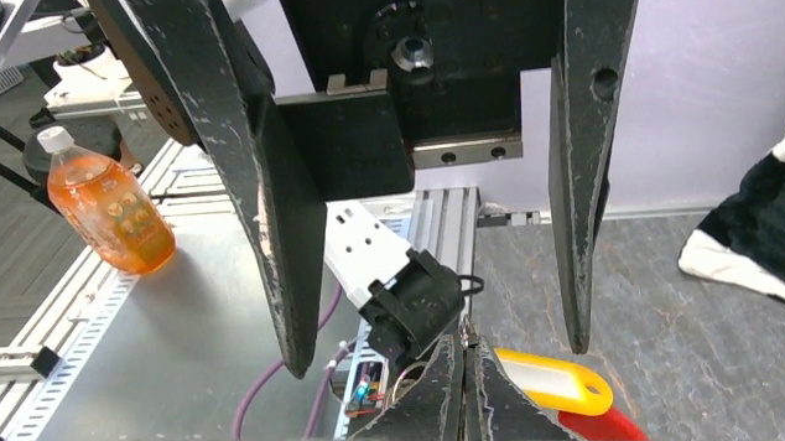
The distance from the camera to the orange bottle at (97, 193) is 64 centimeters.
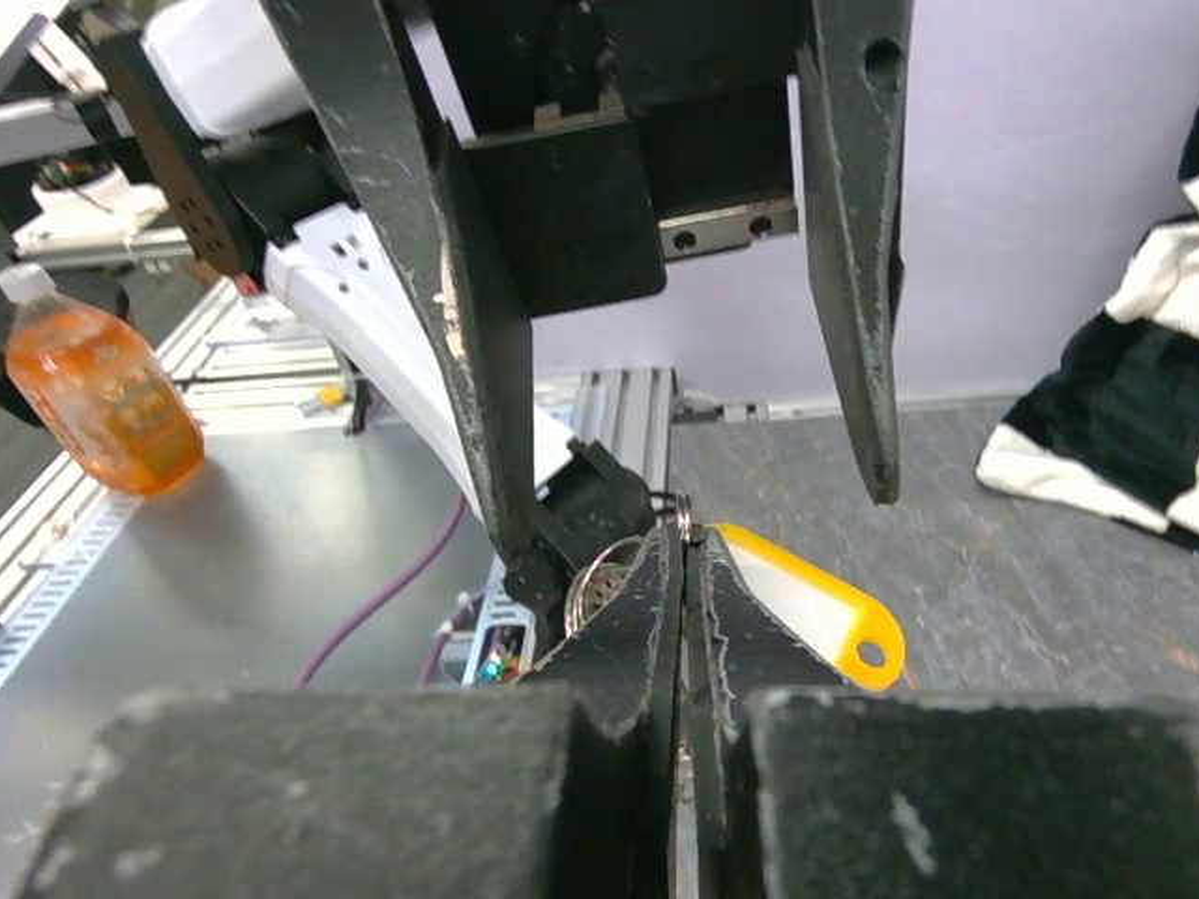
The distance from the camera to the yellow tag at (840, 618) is 15 centimeters.
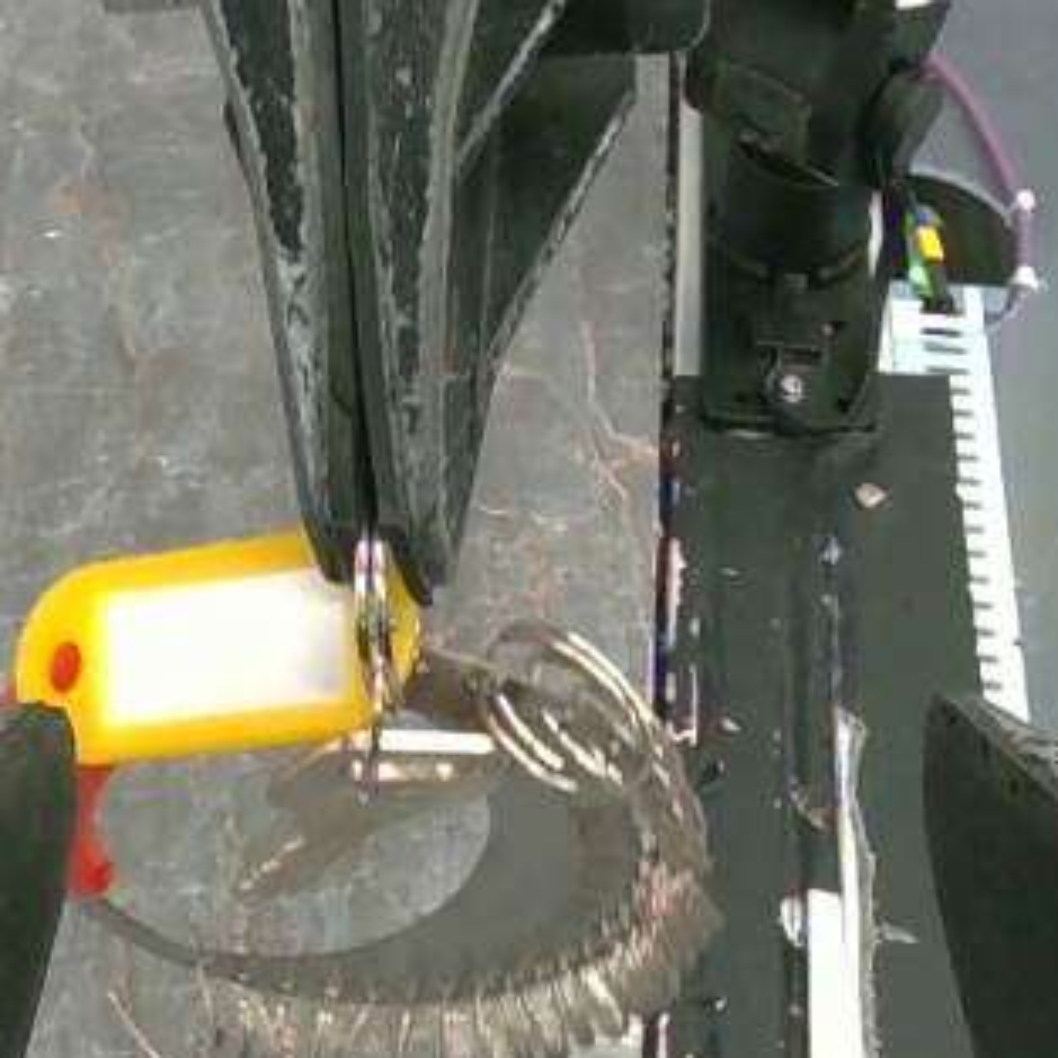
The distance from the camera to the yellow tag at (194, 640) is 15 centimeters.
